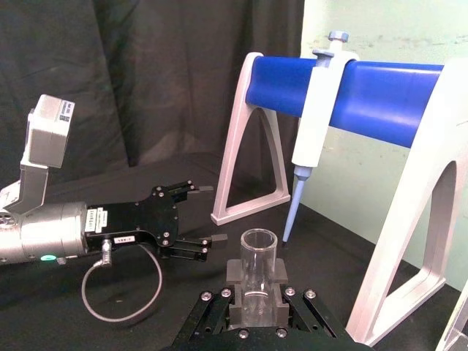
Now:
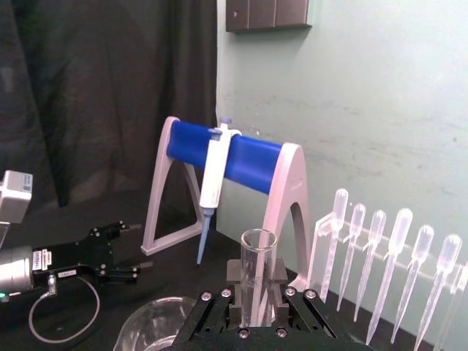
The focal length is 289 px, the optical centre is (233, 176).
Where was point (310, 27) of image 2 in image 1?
out of view
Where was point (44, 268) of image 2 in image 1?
[99, 231]
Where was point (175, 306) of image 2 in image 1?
hidden
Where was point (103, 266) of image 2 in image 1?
[166, 234]
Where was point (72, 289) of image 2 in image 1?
[133, 256]
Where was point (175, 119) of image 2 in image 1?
[257, 55]
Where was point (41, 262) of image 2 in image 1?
[95, 222]
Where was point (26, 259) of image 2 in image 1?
[77, 217]
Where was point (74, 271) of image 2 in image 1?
[133, 238]
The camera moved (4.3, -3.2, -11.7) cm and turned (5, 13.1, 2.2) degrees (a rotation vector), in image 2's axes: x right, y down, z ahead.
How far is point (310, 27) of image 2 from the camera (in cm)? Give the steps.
In image 1: out of view, so can't triangulate
Depth by eye ≈ 72.3 cm
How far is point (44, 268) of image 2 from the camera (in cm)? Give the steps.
In image 1: (99, 231)
Lens distortion: small
Corrected for the turn = (99, 231) rotated by (-5, -13.1, -2.2) degrees = (6, 276)
Disparity in x = 6 - 44 = -38 px
Pixels from centre = 6 - 233 = -227 px
Depth = (focal length * move right - pixels from centre * move ahead) / disparity = (289 * 4.3 - (-227) * (-11.7)) / (-38) = (1242.7 - 2655.9) / (-38) = -1413.2 / (-38) = 37.2 cm
